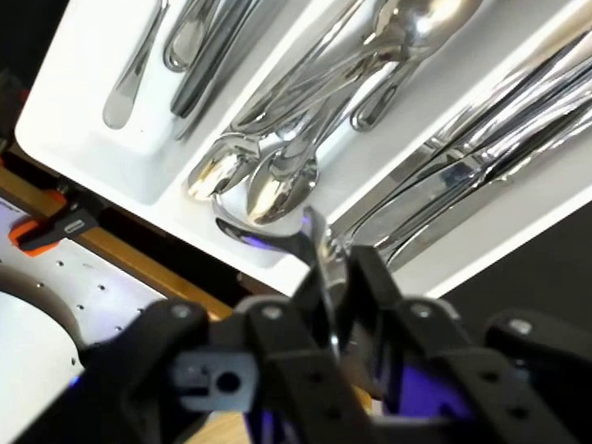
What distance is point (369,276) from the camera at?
~15.2 cm
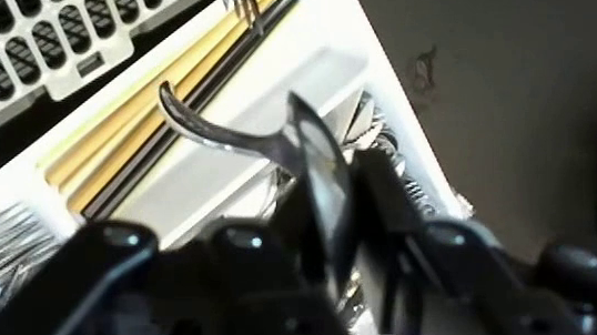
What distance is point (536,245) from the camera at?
~72.6 cm
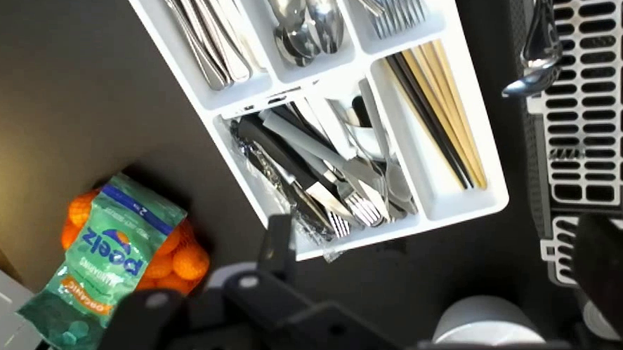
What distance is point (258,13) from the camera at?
~52.2 cm
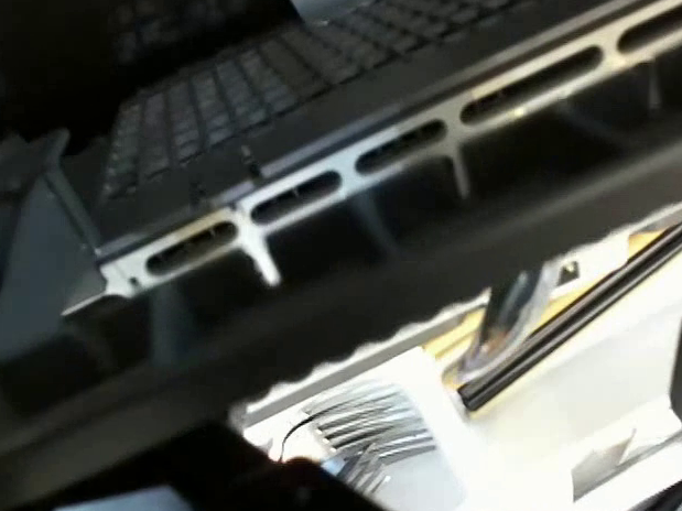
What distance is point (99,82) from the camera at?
~29.8 cm
